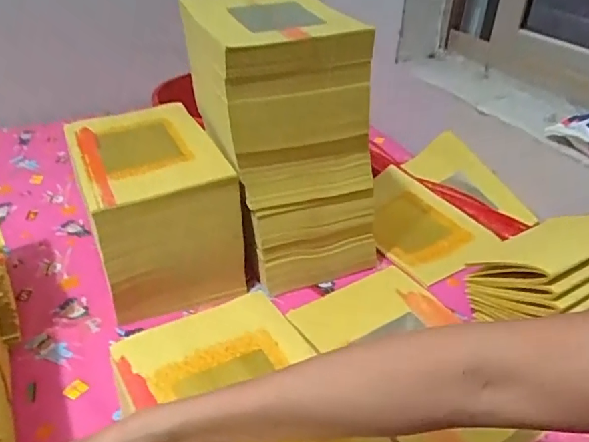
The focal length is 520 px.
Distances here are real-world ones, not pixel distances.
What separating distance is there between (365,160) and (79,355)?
1.279 feet

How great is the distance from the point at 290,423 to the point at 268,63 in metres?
0.332

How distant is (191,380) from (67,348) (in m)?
0.204

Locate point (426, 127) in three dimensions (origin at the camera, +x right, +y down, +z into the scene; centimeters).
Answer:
(24.1, -17.0, 94.9)

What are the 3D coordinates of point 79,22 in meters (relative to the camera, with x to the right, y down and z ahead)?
(-0.478, -0.442, 1.138)

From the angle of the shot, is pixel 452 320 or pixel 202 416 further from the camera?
pixel 452 320

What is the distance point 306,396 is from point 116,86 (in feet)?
3.798

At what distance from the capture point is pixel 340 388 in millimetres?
340

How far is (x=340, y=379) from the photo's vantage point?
340 millimetres

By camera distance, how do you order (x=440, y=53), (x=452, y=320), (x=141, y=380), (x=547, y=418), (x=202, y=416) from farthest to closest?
1. (x=440, y=53)
2. (x=452, y=320)
3. (x=141, y=380)
4. (x=202, y=416)
5. (x=547, y=418)

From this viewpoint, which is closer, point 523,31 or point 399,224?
point 399,224

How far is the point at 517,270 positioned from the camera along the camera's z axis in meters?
0.540

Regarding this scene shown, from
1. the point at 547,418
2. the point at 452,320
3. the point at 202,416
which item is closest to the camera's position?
the point at 547,418

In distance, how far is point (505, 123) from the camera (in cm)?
81.7

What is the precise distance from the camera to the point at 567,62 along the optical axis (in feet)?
2.766

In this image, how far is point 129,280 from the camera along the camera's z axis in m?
0.574

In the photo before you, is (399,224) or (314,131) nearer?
(314,131)

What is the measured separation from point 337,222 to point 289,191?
0.074 meters

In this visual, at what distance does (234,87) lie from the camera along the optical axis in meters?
0.519

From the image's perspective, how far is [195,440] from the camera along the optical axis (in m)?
0.352

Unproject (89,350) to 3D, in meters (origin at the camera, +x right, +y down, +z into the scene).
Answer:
(-0.228, 0.143, 0.574)

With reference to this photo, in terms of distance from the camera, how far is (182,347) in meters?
0.478

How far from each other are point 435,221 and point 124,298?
45.2 cm
